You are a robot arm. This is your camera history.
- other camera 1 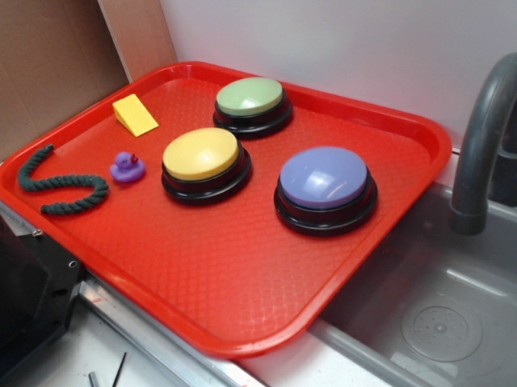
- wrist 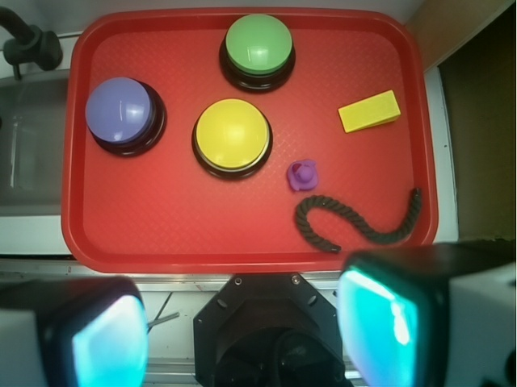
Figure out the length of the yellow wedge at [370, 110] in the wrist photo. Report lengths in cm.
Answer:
6.4 cm
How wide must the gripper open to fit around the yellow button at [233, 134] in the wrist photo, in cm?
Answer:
7.9 cm
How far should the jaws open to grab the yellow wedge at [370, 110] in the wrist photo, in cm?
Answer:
3.2 cm
